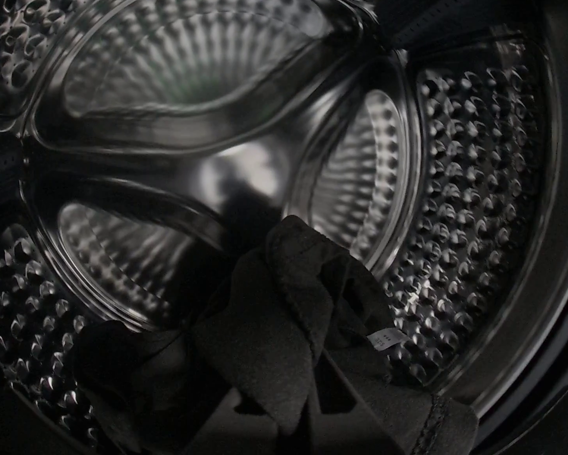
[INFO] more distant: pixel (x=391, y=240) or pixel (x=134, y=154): pixel (x=391, y=240)
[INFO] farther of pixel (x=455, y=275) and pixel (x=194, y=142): pixel (x=455, y=275)
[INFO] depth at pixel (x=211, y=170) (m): 0.17
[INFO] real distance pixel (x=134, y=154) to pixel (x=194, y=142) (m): 0.06
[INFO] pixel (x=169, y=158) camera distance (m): 0.16
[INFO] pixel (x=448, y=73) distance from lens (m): 0.16
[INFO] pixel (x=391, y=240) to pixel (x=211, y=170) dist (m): 0.26
